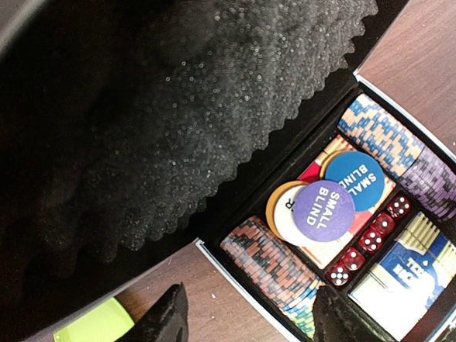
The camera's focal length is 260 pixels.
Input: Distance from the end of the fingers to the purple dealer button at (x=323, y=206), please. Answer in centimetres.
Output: 11.1 cm
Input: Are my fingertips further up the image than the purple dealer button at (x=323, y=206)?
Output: no
